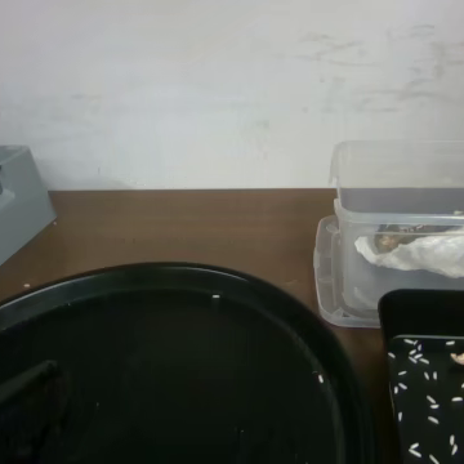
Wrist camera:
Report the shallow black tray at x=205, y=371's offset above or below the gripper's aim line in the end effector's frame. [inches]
6.3 inches down.

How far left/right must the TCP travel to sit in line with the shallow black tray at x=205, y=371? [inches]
1.9 inches to the left.

